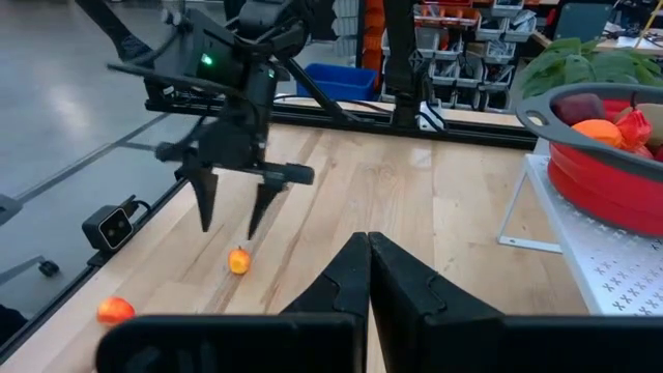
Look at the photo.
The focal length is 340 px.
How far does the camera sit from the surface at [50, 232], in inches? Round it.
68
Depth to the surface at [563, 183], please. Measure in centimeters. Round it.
31
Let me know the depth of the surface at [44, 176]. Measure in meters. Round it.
2.15
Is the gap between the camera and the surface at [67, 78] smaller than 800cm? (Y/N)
Y
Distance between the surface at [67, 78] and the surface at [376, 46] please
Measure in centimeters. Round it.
348
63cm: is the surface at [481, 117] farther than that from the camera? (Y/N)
Y
